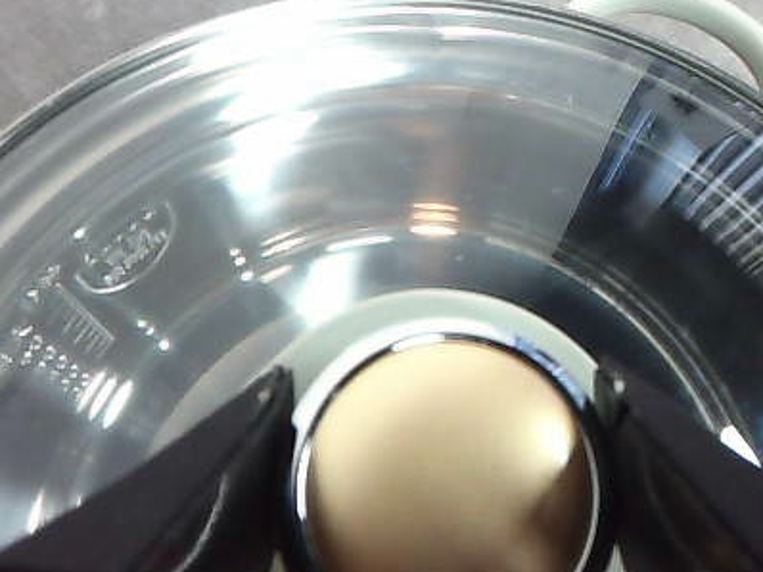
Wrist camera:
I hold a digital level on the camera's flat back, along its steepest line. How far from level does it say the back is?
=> 18 deg
